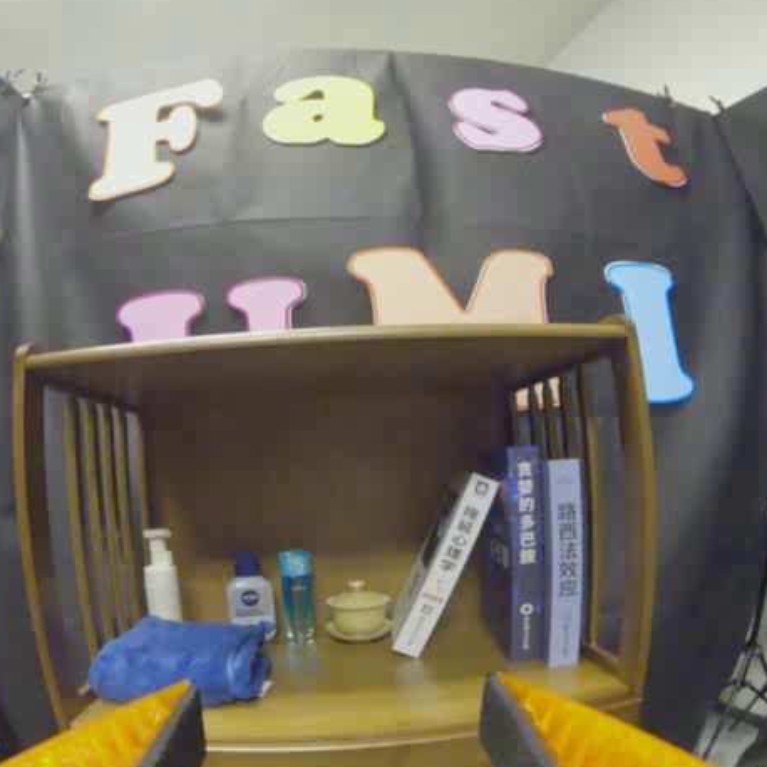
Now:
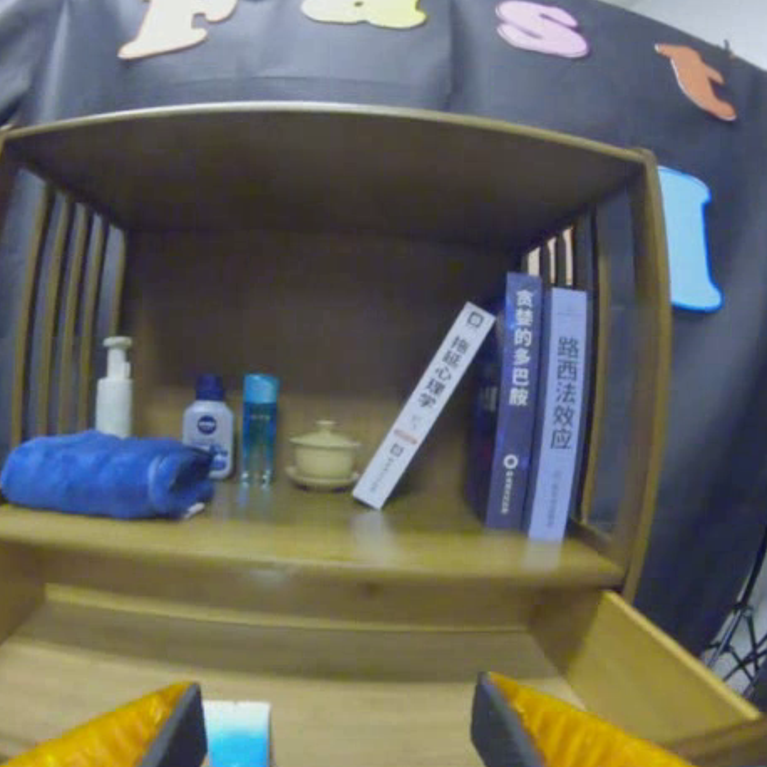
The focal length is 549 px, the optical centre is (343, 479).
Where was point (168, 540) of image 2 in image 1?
[256, 725]
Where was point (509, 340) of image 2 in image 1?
[515, 508]
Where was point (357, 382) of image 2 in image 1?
[374, 535]
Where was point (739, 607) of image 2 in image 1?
[748, 646]
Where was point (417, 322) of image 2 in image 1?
[420, 467]
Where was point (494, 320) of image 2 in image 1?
[498, 487]
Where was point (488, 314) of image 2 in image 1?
[492, 480]
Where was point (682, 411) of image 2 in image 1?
[668, 499]
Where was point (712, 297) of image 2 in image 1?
[685, 385]
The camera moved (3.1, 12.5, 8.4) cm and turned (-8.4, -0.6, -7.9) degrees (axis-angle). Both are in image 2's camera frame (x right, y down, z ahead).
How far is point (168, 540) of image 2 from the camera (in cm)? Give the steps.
In image 1: (256, 725)
Lens distortion: too large to triangulate
Depth ≈ 39.9 cm
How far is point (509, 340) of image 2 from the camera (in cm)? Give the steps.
In image 1: (515, 508)
Lens distortion: too large to triangulate
Depth ≈ 48.1 cm
